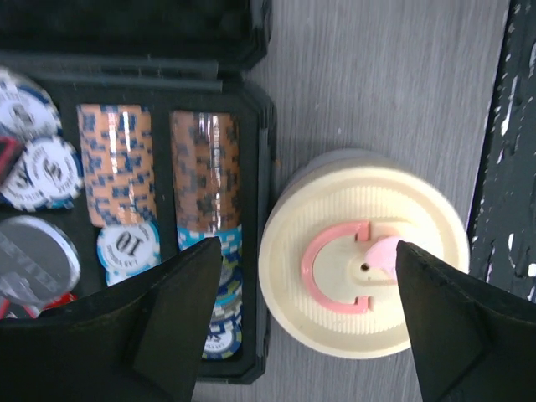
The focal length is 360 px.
- If this image were projected onto a see-through screen, is the tan disc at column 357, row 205 on the right or left for viewers on the projector's side?
A) left B) right
- B) right
- Which side of the black case at column 167, row 66 do I nudge, left or right, so it ends up closer to the middle of the image?
A) right B) left
- B) left
